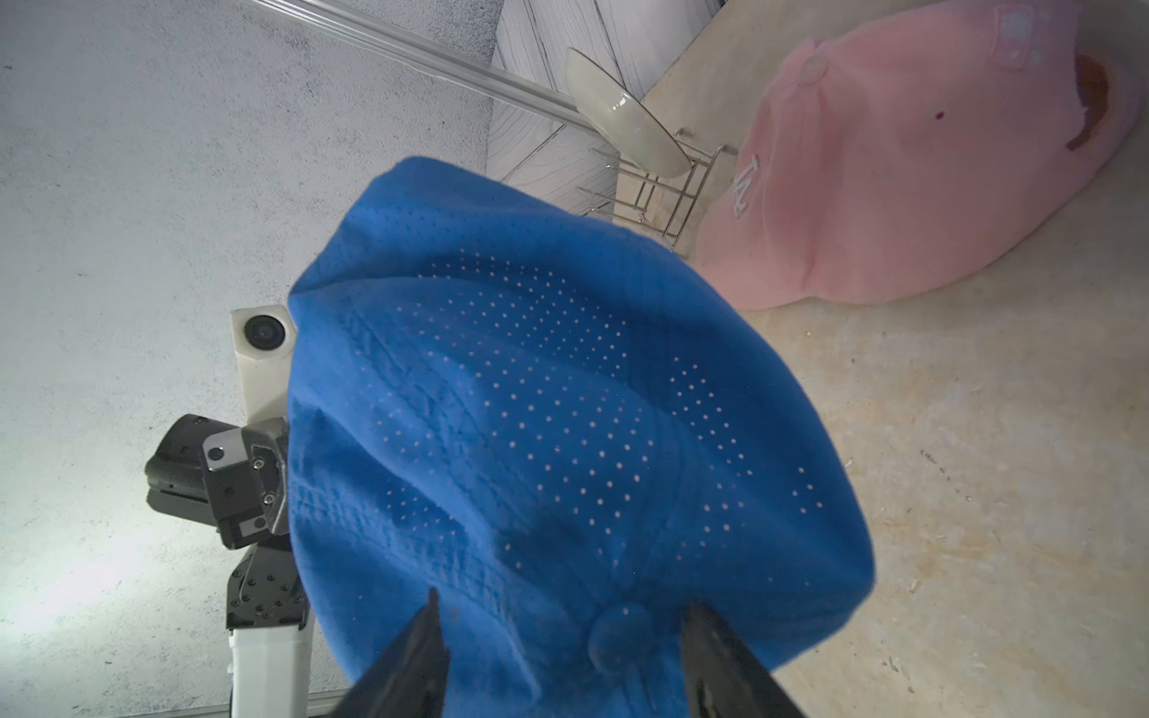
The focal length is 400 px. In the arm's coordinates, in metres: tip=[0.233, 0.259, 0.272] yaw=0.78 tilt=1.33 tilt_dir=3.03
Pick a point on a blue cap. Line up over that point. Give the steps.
Blue cap: at (560, 435)
Spot straight below the gripper: (1101, 593)
Gap right in the image: about 0.012 m, ignoring height (the point only appears left of the landing spot because of the viewpoint)
Gap up in the image: about 0.036 m
Image right, in the arm's axes = (cos(yaw), sin(yaw)) = (cos(0.78), sin(0.78)) = (0.711, 0.703)
Image up, in the arm's axes = (-sin(yaw), cos(yaw)) = (-0.703, 0.711)
Move = gap right * image right + gap up * image up = 0.012 * (0.711, 0.703) + 0.036 * (-0.703, 0.711) = (-0.017, 0.034) m
Target = tip + move = (0.233, 0.259) + (-0.017, 0.034) = (0.216, 0.293) m
Length of the move = sqrt((-0.017)^2 + 0.034^2) = 0.038 m
Lined up to begin with (within 0.02 m)? 0.038 >= 0.02, so no
